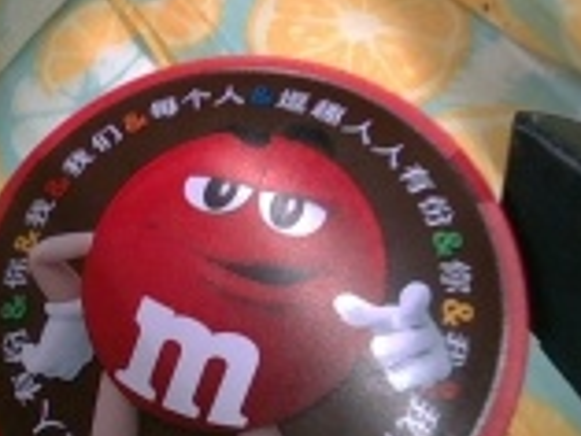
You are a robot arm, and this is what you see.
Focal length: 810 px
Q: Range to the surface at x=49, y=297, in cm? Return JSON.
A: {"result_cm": 9.1}
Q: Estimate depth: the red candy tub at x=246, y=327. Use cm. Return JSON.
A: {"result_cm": 8.7}
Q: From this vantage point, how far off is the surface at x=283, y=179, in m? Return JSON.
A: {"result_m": 0.095}
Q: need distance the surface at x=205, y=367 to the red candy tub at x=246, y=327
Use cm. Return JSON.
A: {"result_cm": 0.6}
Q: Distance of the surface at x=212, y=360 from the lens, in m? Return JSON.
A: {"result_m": 0.086}
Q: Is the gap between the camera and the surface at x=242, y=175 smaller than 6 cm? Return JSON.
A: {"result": false}
